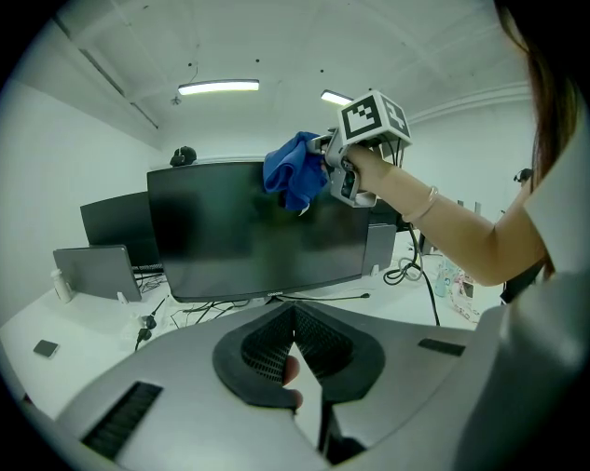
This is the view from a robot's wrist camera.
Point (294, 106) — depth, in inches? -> 93.4 in.
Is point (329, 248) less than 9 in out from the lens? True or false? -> False.
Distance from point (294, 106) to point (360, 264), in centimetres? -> 345.9 cm.
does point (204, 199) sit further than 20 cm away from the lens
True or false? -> True.
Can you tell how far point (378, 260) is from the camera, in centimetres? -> 63.7 cm.
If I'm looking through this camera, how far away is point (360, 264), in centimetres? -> 45.3 cm.
